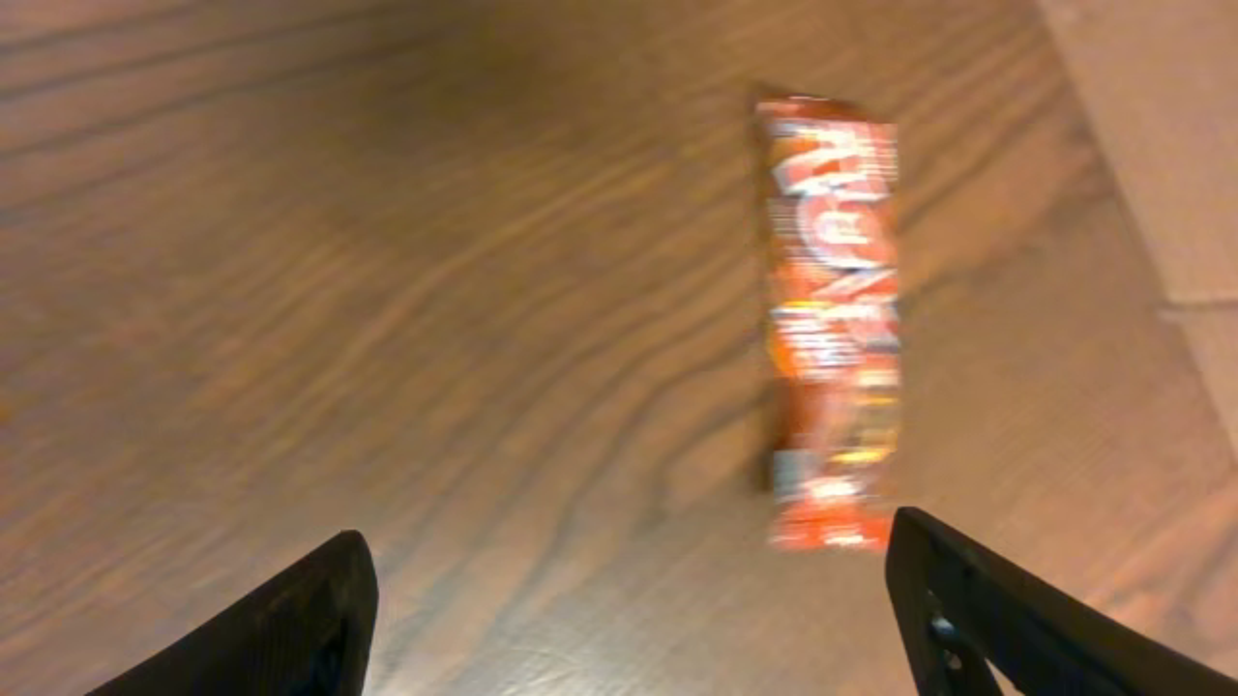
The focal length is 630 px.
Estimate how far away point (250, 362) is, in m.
0.200
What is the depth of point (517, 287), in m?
0.225
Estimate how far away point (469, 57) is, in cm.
22.2
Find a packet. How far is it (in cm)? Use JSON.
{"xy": [832, 167], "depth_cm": 26.2}
